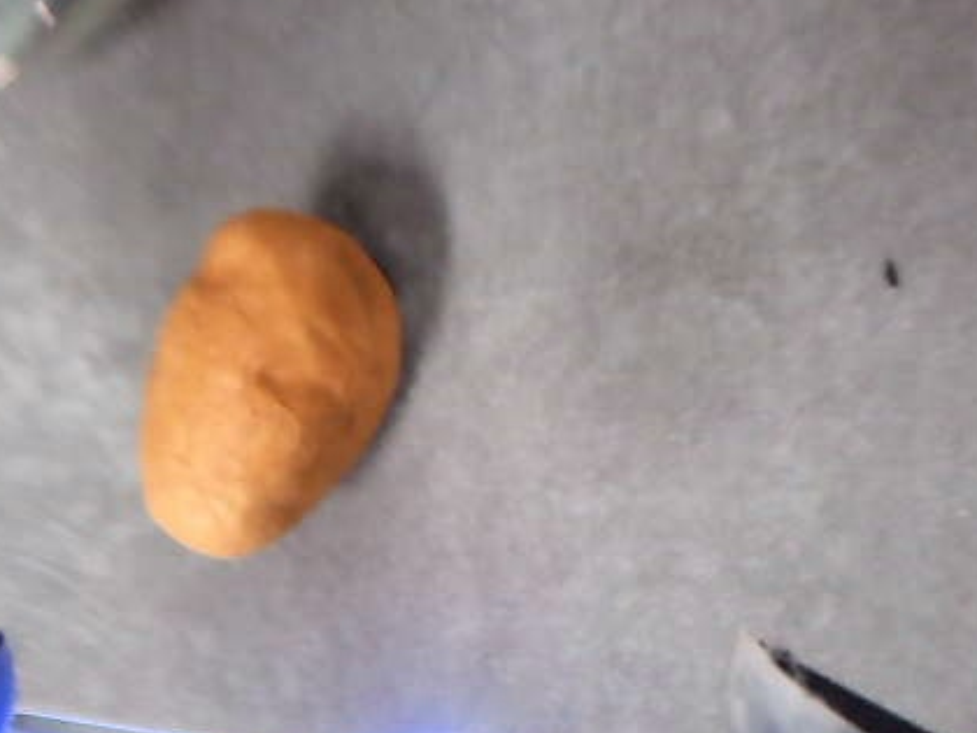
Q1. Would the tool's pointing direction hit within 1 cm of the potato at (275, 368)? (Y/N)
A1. N

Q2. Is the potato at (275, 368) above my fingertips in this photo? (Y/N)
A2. Y

